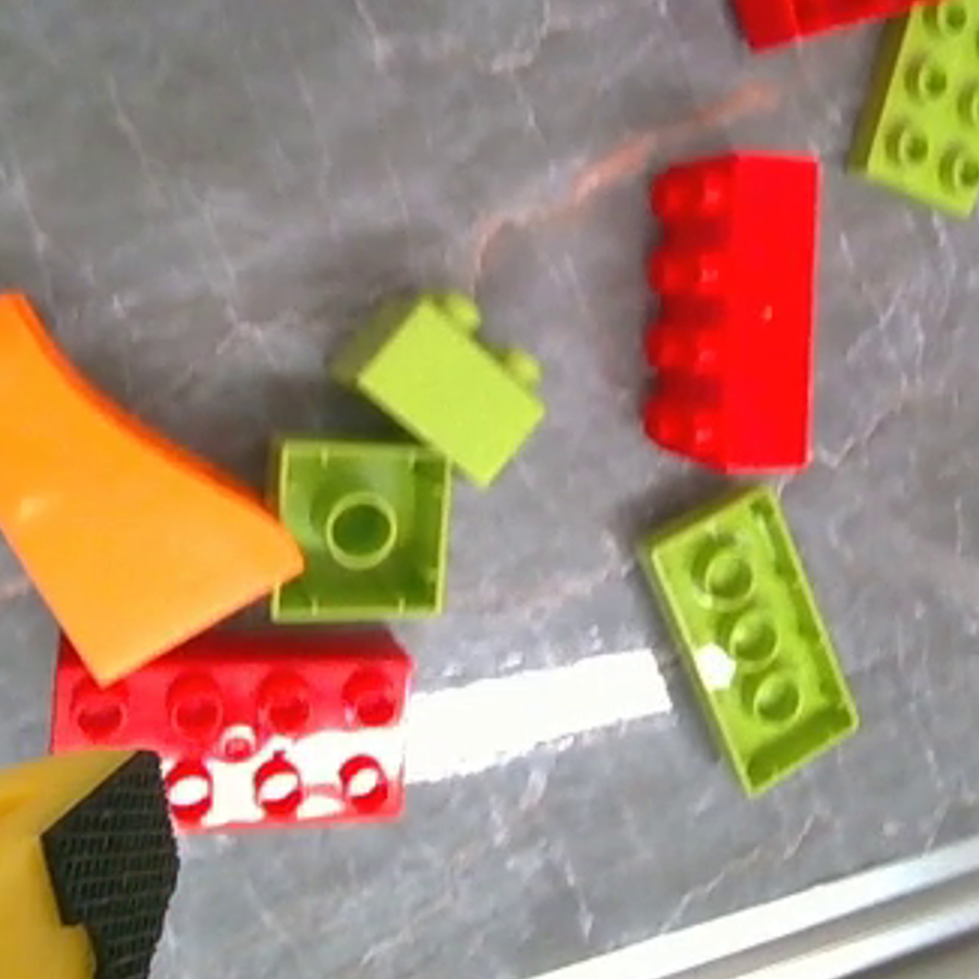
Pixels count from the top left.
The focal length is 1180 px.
> Which way would a fan aimed from the green brick @ <460, 394> at the long red lego @ <734, 259> push the air, left or right as seen by the camera?
right
> Would the green brick @ <460, 394> have to shift left in the image to move horizontally toward the long red lego @ <734, 259>?
no
